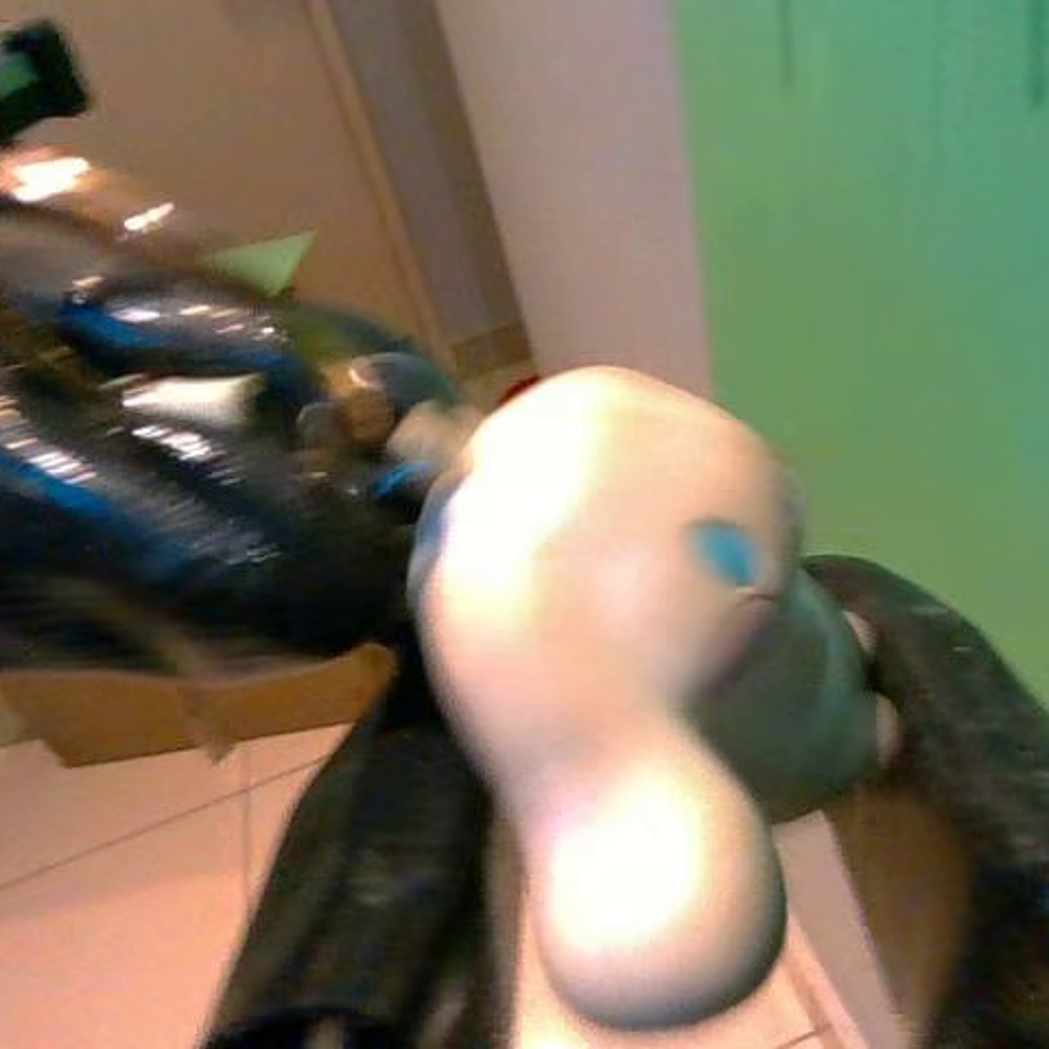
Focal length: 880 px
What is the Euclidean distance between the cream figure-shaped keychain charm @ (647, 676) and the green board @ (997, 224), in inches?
8.0
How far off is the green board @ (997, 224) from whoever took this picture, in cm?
21.7
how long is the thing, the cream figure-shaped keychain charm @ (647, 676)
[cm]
4.7
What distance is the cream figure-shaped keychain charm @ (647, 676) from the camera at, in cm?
6.2
